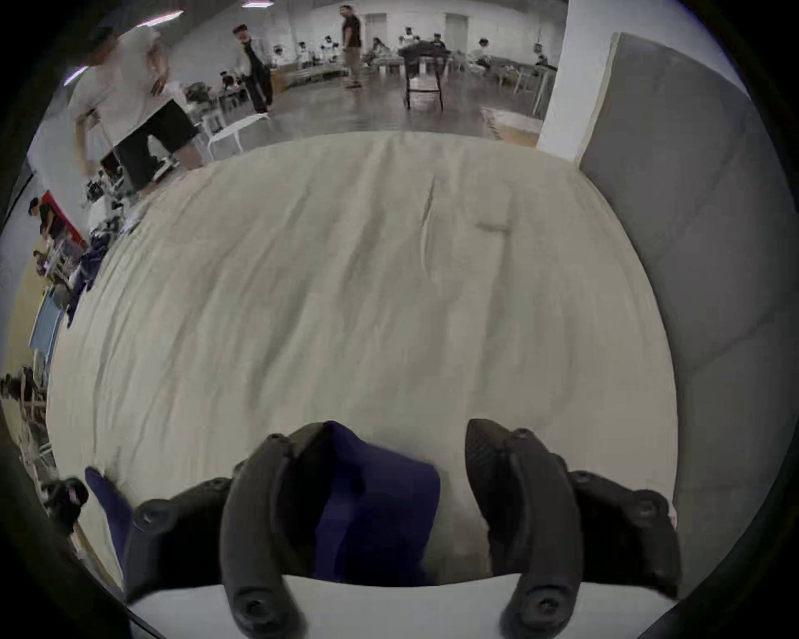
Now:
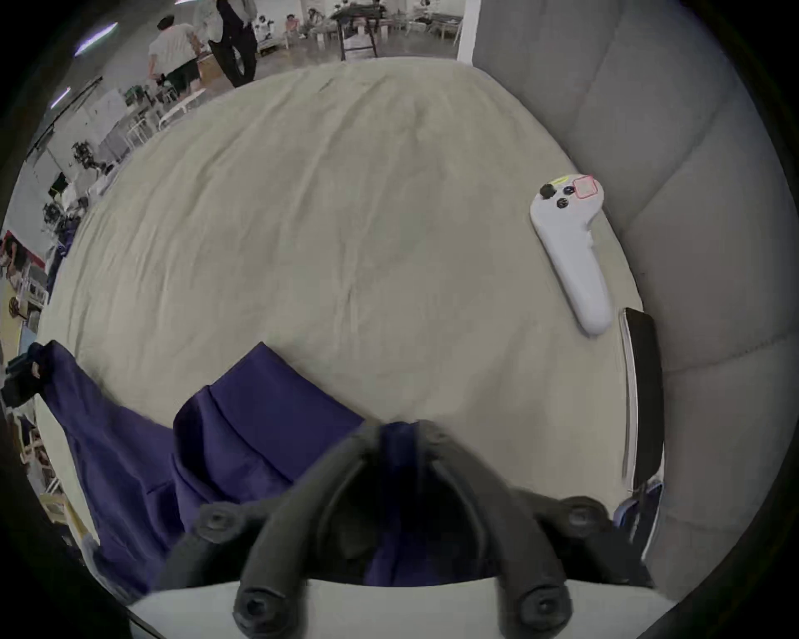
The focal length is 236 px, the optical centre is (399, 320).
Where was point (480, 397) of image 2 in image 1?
out of view
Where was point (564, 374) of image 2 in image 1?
out of view
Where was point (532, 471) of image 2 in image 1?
out of view
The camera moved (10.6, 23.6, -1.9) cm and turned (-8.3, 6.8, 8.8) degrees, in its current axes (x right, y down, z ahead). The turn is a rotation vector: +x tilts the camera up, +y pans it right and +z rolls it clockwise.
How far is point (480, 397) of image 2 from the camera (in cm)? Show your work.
Match in image 1: out of view, so can't triangulate
Depth ~ 12.6 cm
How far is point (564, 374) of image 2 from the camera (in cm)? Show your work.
Match in image 1: out of view, so can't triangulate
Depth ~ 13.0 cm
